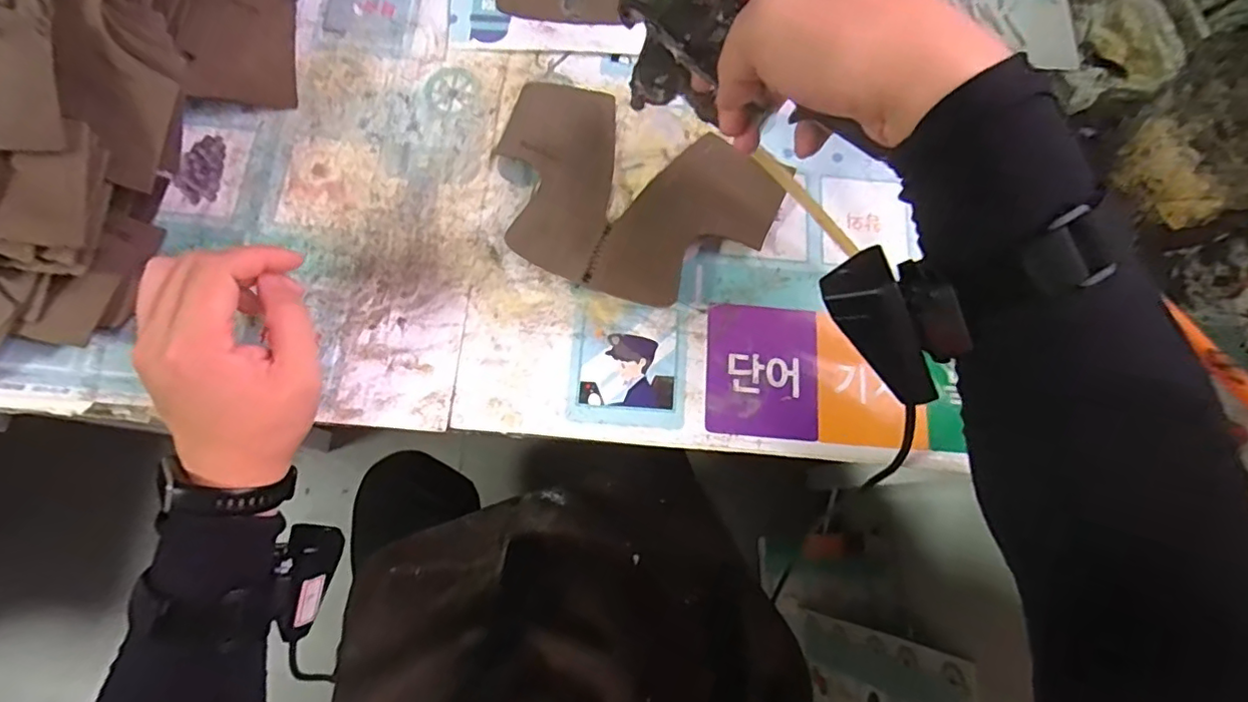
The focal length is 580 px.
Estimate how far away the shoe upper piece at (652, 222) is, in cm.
38.5
